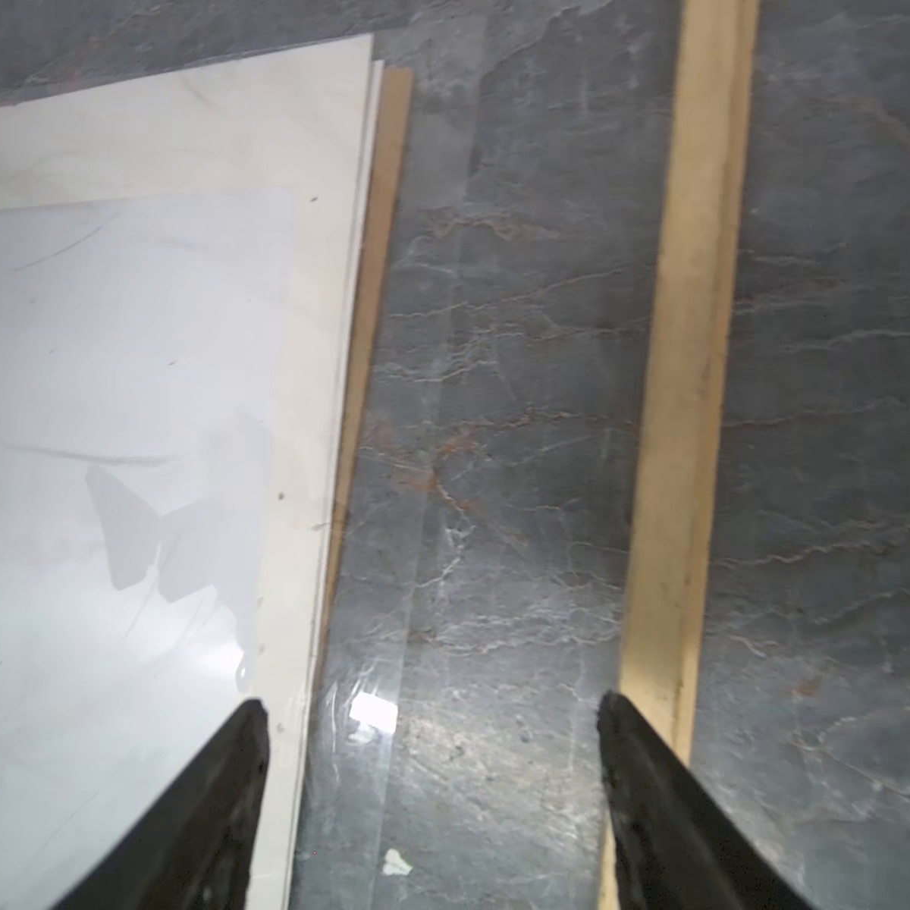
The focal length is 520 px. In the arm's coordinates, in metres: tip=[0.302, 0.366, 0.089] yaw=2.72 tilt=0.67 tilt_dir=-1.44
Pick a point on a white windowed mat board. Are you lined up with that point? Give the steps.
White windowed mat board: pixel (93, 450)
Where the gripper would land if it went straight down: (517, 626)
Gap right in the picture ≈ -0.185 m
Gap up in the picture ≈ 0.056 m
Picture right, in the arm's axes = (cos(yaw), sin(yaw)) = (cos(2.72), sin(2.72)) = (-0.912, 0.409)
Picture up, in the arm's axes = (-sin(yaw), cos(yaw)) = (-0.409, -0.912)
Move = gap right * picture right + gap up * picture up = -0.185 * (-0.912, 0.409) + 0.056 * (-0.409, -0.912) = (0.146, -0.127) m
Goal = tip + move = (0.302, 0.366) + (0.146, -0.127) = (0.448, 0.239) m
Distance to move = sqrt(0.146^2 + (-0.127)^2) = 0.194 m
Lined up (within 0.02 m)? 0.194 >= 0.02, so no
